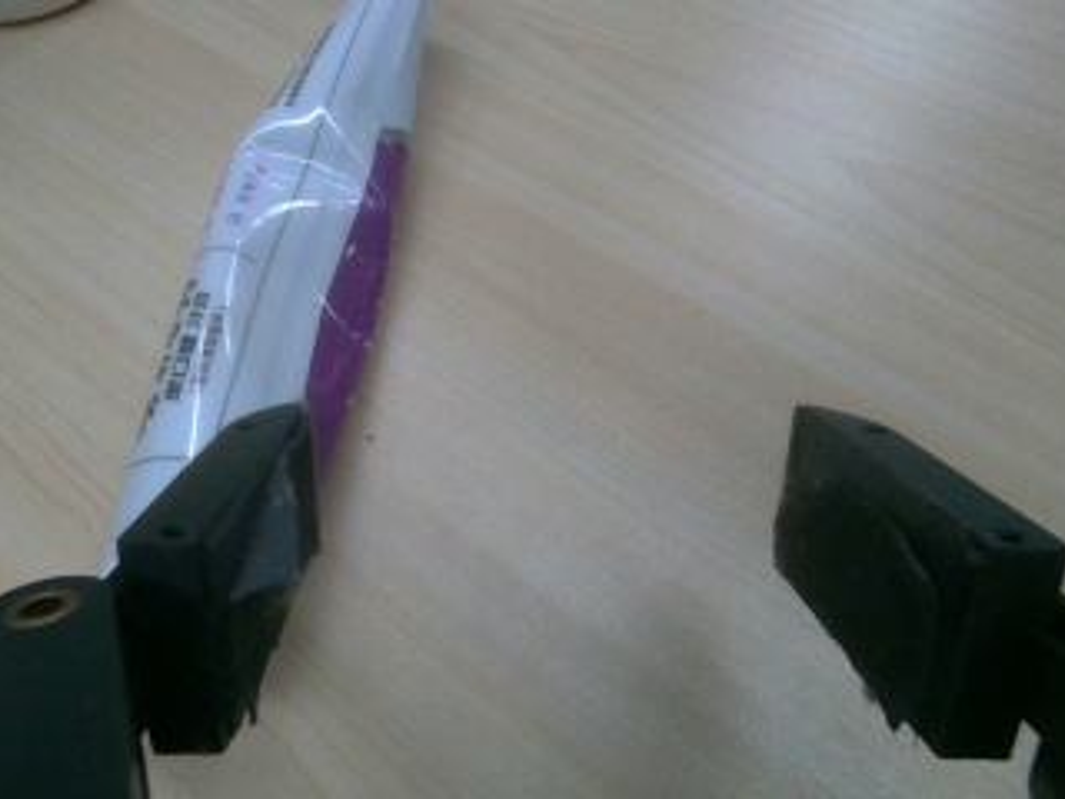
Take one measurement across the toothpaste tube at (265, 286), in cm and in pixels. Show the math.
Actual size ≈ 3.6 cm
Edge pixels: (198, 266), (373, 320)
Apparent size = √((373 - 198)² + (320 - 266)²) = 183 px
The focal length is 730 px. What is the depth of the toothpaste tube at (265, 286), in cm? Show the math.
Distance from the camera = focal length × actual size / apparent size = 730 × 3.6 / 183 = 14.4 cm
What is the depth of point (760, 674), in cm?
12.6
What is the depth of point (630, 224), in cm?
17.8
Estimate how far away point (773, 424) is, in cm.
15.0
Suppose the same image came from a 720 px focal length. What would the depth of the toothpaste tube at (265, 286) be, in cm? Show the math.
Distance from the camera = focal length × actual size / apparent size = 720 × 3.6 / 183 = 14.2 cm
